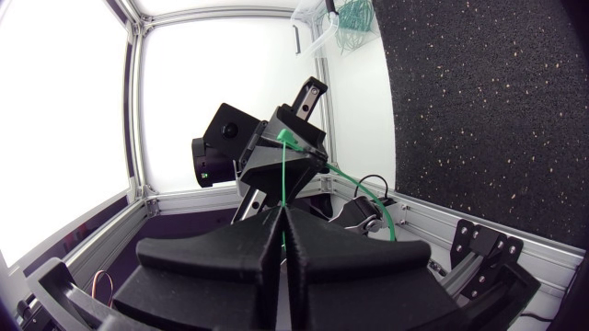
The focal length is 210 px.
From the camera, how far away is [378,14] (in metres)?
0.435

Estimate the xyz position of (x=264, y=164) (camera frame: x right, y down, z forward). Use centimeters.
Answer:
(-1.4, 0.6, 13.9)

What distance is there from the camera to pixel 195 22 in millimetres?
670

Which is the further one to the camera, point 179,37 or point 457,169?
point 179,37

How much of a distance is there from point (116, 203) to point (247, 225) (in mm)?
698

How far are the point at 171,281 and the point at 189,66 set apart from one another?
0.822m

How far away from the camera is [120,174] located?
54.6cm

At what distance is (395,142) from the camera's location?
48.8 cm

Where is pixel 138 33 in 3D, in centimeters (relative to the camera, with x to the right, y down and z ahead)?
(-58.8, -48.6, 57.3)

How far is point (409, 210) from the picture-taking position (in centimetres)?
42.3

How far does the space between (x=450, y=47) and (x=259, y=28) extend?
709 millimetres

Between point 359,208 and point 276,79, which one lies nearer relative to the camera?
point 359,208

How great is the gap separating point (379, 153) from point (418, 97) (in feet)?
0.720

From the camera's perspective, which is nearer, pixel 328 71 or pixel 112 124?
pixel 112 124

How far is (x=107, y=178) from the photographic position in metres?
0.469

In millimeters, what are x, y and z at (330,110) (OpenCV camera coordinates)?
(181, -179, 818)

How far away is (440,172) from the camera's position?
1.161 ft

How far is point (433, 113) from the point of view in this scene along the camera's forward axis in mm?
357

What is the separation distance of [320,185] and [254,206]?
2.174 feet

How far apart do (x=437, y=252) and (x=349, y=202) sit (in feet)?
0.868

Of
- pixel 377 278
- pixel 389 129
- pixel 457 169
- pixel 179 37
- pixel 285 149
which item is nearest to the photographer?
pixel 377 278

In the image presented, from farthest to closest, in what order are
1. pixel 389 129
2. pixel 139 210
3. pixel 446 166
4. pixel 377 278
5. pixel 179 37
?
pixel 179 37
pixel 139 210
pixel 389 129
pixel 446 166
pixel 377 278

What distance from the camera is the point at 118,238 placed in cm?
40.1
